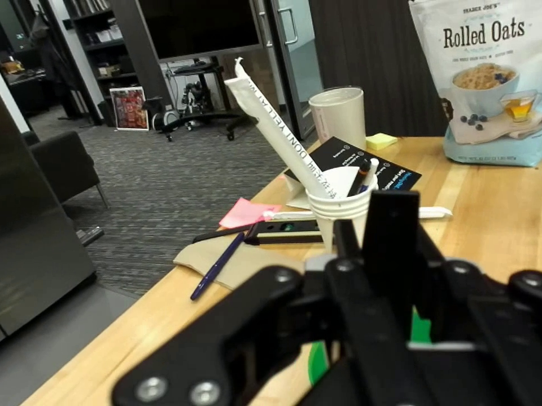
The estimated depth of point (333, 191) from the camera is 48.1 centimeters.
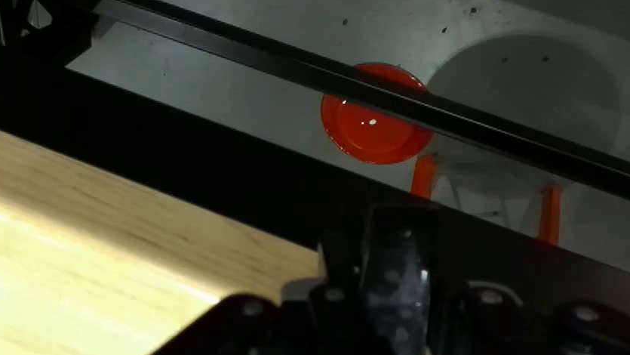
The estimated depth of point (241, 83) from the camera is 147.3 centimeters.
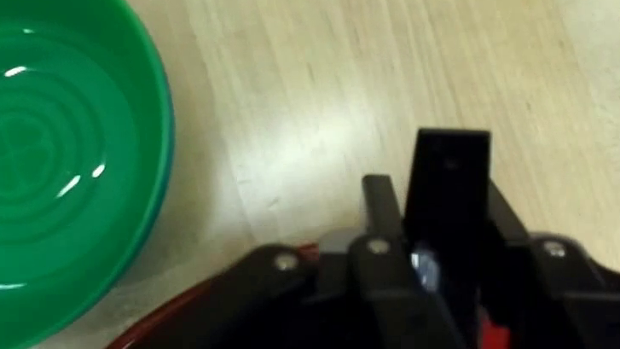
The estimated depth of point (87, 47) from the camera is 21.2 centimeters.
